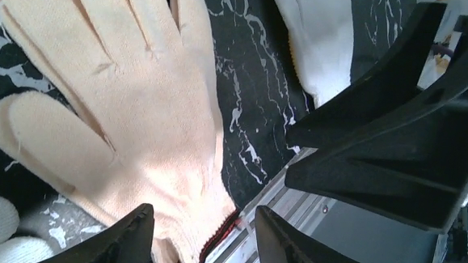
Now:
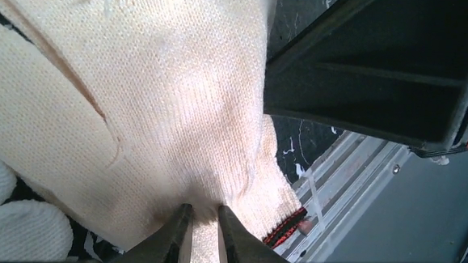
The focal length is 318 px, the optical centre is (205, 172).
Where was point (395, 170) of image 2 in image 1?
[324, 210]
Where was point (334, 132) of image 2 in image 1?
[261, 182]
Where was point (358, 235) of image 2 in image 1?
out of view
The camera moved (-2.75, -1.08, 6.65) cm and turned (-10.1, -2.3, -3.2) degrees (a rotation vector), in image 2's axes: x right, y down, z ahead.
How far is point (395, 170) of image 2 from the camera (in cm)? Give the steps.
Same point in image 1: (324, 210)
Lens distortion: small
Without the rotation = (324, 210) rotated by (10.1, 2.3, 3.2) degrees = (337, 161)
Shift in x = 337 - 395 = -58 px
Pixels from centre = 337 - 205 = 132 px
Depth = (focal length × move right - pixels from centre × move ahead) / shift = (318 × (-2.75) - 132 × 6.65) / (-58) = (-874.5 - 877.8) / (-58) = -1752.3 / (-58) = 30.2 cm
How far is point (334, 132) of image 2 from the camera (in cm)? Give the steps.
Same point in image 1: (261, 182)
Lens distortion: small
Without the rotation = (261, 182) rotated by (10.1, 2.3, 3.2) degrees = (276, 129)
Shift in x = 276 - 334 = -58 px
Pixels from centre = 276 - 205 = 71 px
Depth = (focal length × move right - pixels from centre × move ahead) / shift = (318 × (-2.75) - 71 × 6.65) / (-58) = (-874.5 - 472.15) / (-58) = -1346.65 / (-58) = 23.2 cm
